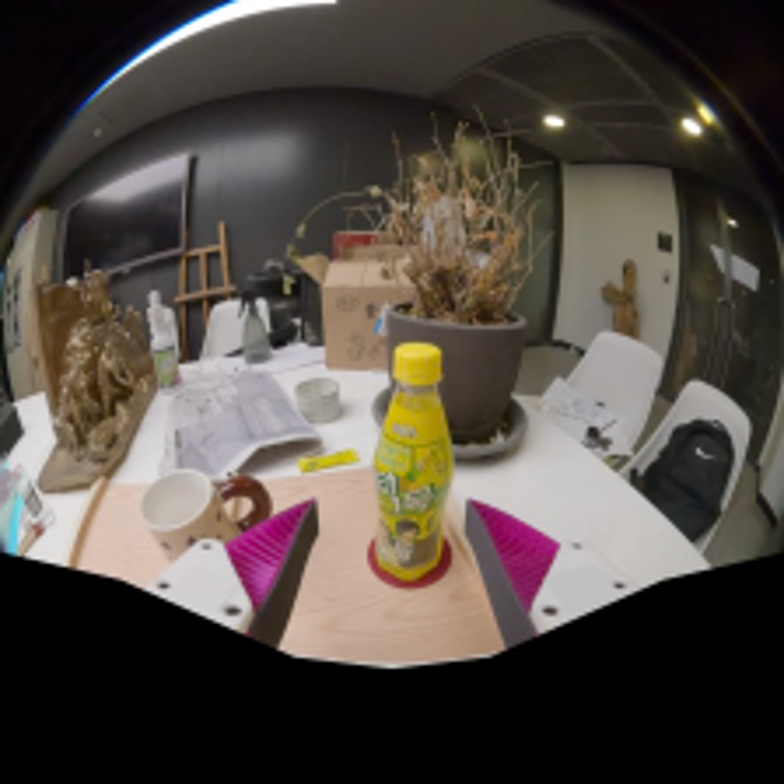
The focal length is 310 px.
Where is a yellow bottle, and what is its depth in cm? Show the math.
Position in the image: (414, 467)
Edges: (376, 462), (453, 462)
Apparent size = 453 - 376 = 77 px
True size: about 5.4 cm
Depth = focal length * true size / apparent size = 310 * 5.4 / 77 = 21.7 cm
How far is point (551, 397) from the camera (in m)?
1.220
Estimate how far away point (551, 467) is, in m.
0.428
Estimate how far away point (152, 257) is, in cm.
155.6
